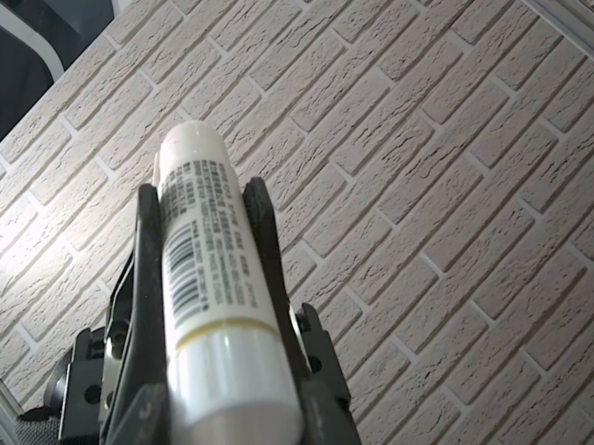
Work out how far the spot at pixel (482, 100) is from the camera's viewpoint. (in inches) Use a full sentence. Along the camera's viewing axis, the spot at pixel (482, 100) is 30.2 inches out.
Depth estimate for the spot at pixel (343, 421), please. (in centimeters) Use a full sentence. The spot at pixel (343, 421) appears at a camera distance of 8.7 centimeters.
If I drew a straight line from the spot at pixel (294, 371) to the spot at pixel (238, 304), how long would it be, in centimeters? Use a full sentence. The actual distance between the spot at pixel (294, 371) and the spot at pixel (238, 304) is close to 4.5 centimeters.
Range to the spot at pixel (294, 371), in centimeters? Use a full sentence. The spot at pixel (294, 371) has a depth from the camera of 14.1 centimeters.
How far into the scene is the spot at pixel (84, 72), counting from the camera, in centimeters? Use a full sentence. In camera coordinates, the spot at pixel (84, 72) has a depth of 73.7 centimeters.
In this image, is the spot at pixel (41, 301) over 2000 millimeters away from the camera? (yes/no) no
